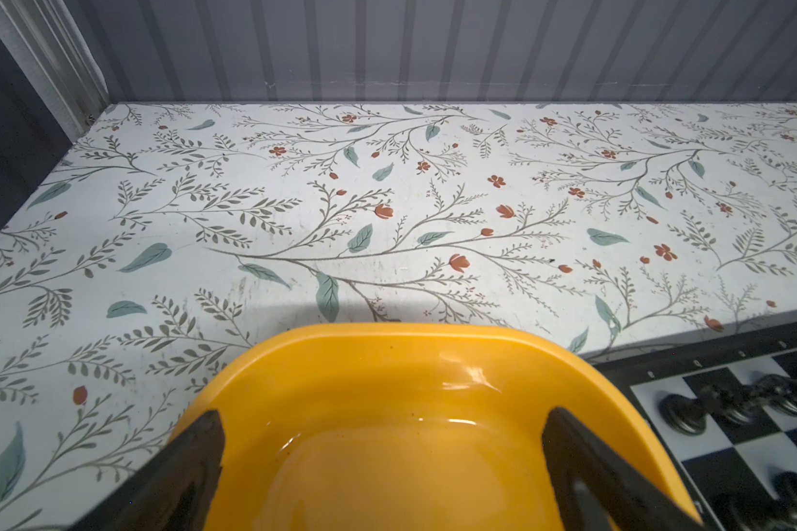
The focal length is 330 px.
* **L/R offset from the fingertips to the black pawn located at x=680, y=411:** Right: 6 inches
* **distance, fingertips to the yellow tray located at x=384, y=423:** 3 inches
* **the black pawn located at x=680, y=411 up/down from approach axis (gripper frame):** Down: 2 inches
